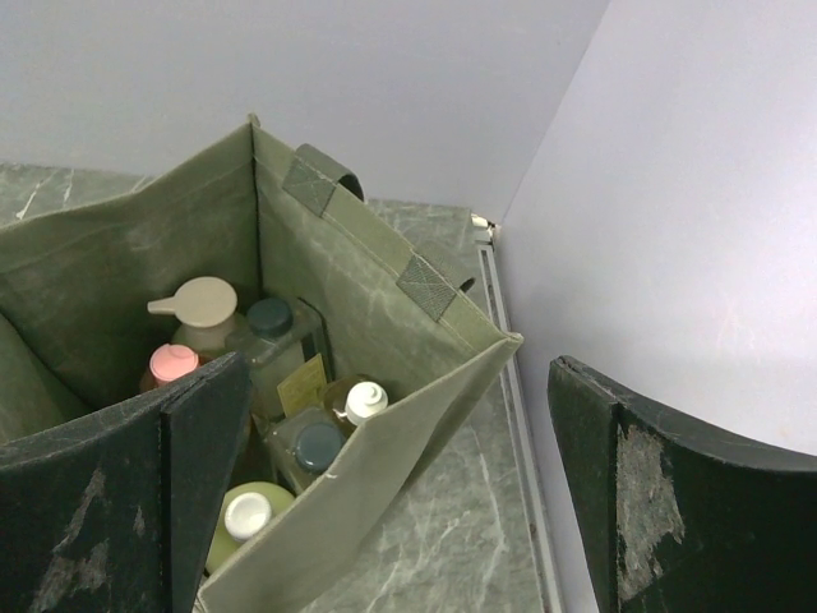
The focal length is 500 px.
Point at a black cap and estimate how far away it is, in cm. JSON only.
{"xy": [271, 313], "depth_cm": 40.8}
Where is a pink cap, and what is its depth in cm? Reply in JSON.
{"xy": [171, 360], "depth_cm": 34.1}
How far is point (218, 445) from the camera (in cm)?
12.7
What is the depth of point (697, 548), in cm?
6.9
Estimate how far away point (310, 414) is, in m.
0.384
